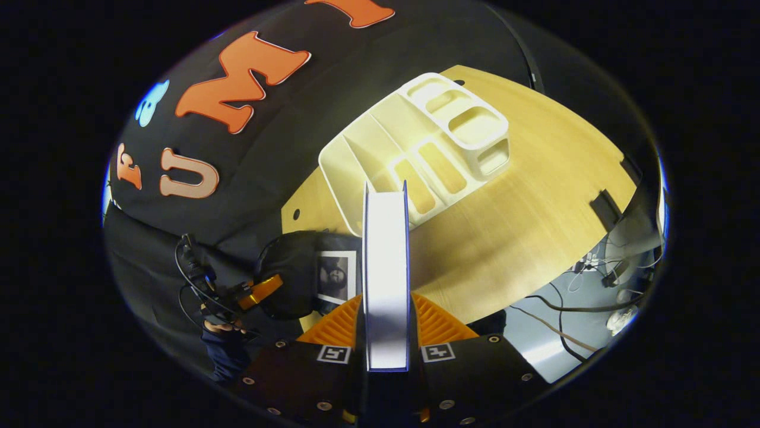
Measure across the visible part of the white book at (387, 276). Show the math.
Real size ≈ 3.4 cm
Edges: (363, 276), (409, 276)
Size in pixels = 409 - 363 = 46 px
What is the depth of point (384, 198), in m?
0.16
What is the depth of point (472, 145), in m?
0.24
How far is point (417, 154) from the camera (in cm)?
46.7
